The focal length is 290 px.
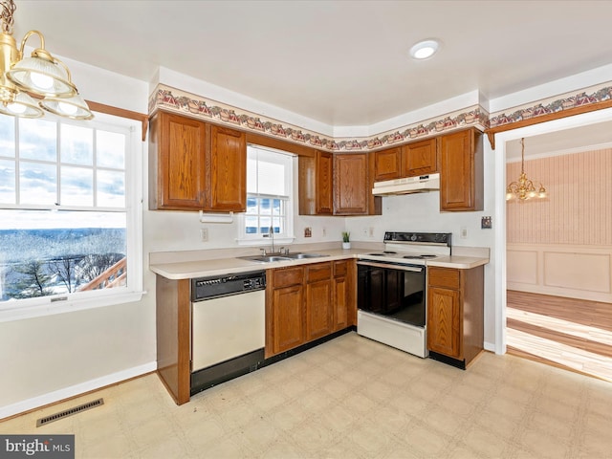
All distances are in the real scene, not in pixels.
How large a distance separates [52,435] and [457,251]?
379 cm

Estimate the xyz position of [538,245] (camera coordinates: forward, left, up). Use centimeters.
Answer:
(552, -437, -30)

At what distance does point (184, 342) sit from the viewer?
2230mm

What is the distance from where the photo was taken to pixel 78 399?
89.6 inches

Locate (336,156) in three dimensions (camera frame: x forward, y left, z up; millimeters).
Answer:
(3898, -399, 969)

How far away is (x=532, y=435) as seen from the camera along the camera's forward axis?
6.17 feet

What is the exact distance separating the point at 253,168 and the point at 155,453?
268 cm

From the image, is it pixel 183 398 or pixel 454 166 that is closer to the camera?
pixel 183 398

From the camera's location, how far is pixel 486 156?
123 inches

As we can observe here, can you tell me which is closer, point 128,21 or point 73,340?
point 128,21

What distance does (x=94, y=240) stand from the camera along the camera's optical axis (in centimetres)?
247

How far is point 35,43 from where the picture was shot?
7.06 ft

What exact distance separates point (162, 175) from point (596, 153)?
6.51m

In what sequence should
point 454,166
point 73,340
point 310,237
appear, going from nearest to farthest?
1. point 73,340
2. point 454,166
3. point 310,237

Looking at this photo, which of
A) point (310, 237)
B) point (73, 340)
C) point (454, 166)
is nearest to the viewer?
point (73, 340)

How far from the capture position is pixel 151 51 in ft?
7.26

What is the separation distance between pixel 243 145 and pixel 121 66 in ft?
3.75

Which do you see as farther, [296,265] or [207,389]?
[296,265]

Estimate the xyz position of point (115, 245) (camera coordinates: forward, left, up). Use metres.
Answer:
(2.57, 1.66, -0.14)

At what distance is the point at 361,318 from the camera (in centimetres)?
348

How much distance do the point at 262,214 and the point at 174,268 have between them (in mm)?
1327

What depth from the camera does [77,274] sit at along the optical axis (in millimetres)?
2395

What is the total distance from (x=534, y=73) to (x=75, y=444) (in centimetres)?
441
